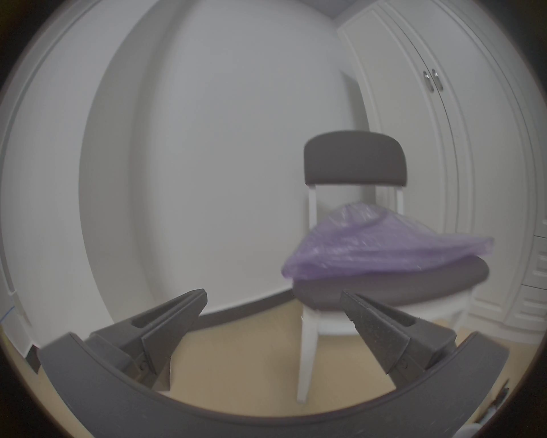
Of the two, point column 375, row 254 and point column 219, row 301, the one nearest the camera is point column 375, row 254.
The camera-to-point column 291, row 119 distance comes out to 65.6 cm.
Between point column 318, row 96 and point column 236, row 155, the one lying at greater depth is point column 318, row 96.
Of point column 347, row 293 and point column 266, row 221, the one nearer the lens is point column 347, row 293.
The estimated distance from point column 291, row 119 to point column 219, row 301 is 93.0 cm.
